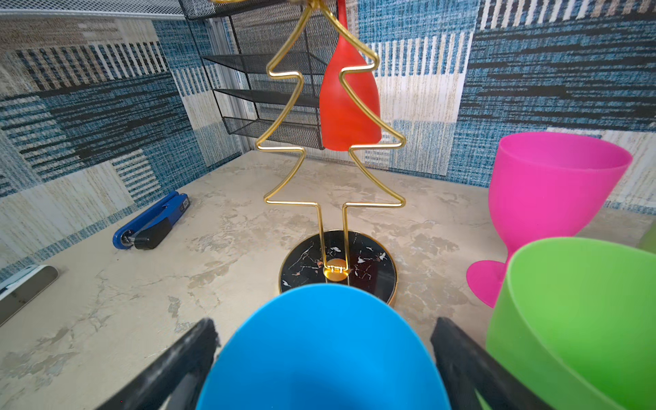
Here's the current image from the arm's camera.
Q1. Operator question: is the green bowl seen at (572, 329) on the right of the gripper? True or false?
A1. True.

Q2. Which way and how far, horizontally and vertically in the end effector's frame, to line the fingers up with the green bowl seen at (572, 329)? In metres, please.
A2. 0.140 to the right, 0.030 down

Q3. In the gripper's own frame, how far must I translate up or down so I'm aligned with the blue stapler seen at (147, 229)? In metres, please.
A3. 0.139 down

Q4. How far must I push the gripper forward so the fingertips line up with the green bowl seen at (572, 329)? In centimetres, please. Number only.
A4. 2.2

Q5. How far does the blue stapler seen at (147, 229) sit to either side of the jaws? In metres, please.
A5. 0.313 to the left

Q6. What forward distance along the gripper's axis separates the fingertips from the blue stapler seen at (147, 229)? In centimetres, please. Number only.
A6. 29.0

